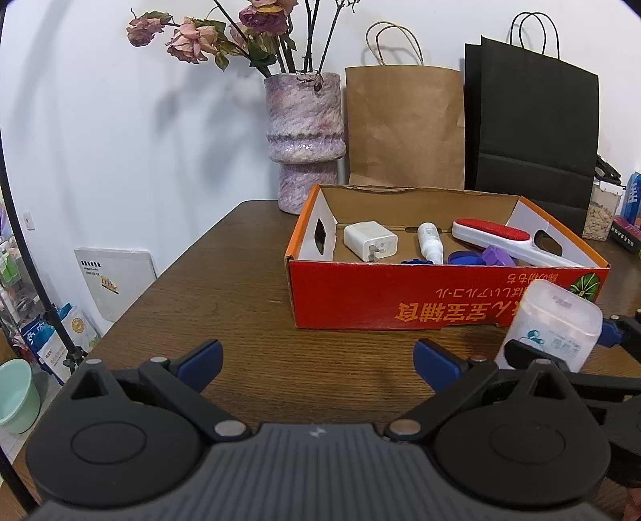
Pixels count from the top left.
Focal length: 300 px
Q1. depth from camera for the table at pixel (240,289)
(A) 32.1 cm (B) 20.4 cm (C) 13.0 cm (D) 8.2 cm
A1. A

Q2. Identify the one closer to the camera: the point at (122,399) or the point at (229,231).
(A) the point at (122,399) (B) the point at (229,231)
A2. A

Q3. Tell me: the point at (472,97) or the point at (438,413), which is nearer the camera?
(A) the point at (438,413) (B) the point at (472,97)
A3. A

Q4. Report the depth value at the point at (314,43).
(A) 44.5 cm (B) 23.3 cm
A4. A

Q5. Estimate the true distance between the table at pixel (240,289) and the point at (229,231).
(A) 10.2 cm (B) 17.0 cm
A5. B

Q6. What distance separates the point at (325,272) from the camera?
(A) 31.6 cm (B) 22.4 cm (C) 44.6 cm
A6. B

